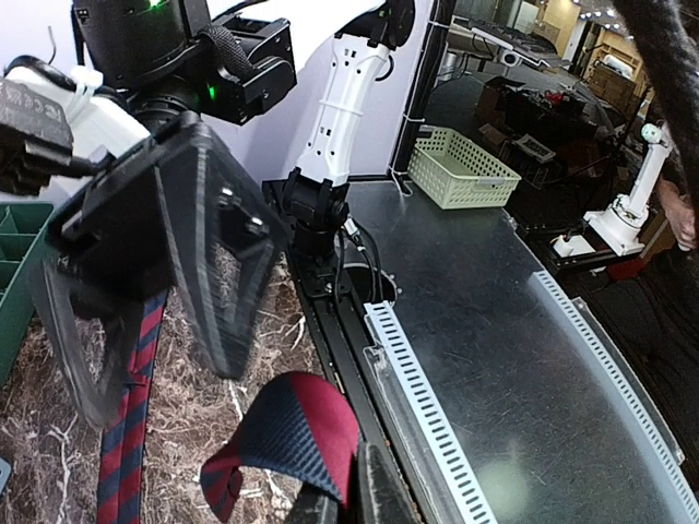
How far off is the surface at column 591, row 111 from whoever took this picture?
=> Roughly 3355 millimetres
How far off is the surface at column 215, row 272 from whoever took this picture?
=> Roughly 117 millimetres
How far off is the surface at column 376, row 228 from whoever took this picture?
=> Roughly 679 millimetres
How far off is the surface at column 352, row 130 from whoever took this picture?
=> Roughly 450 millimetres
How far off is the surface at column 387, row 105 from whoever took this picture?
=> Roughly 699 millimetres
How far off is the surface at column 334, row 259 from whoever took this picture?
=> Roughly 586 millimetres
